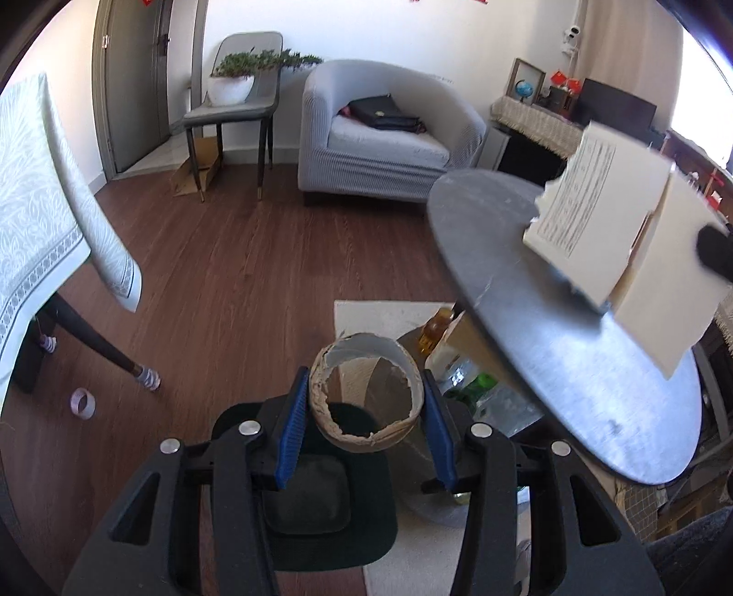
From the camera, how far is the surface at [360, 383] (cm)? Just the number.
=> 67.5
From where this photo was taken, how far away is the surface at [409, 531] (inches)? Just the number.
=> 17.3
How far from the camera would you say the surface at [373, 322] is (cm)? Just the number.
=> 80.4
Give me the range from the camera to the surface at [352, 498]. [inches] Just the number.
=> 18.8
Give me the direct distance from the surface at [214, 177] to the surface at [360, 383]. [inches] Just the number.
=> 53.6
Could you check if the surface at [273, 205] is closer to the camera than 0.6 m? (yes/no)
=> no
